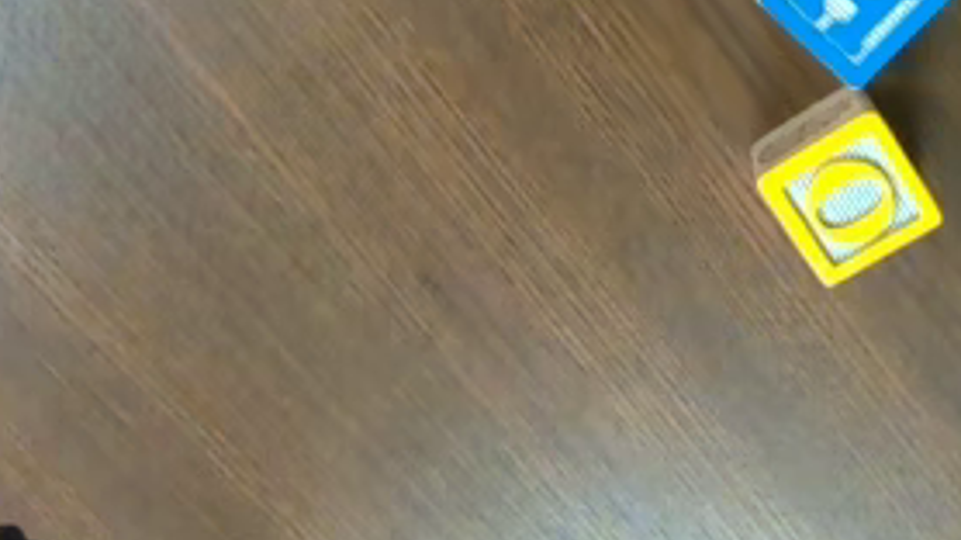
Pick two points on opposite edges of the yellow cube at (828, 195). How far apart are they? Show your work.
Physical size ~ 3.1 cm
Edges: (781, 225), (901, 150)
Size in the image = sqrt((901 - 781)**2 + (225 - 150)**2) = 142 px
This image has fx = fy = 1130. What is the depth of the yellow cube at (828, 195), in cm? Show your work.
Depth = focal length * physical size / size in the image = 1130 * 3.1 / 142 = 24.7 cm
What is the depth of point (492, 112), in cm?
27.9
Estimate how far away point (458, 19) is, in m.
0.27
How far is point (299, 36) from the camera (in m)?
0.28
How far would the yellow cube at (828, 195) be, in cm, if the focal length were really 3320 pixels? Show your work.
Depth = focal length * physical size / size in the image = 3320 * 3.1 / 142 = 72.5 cm
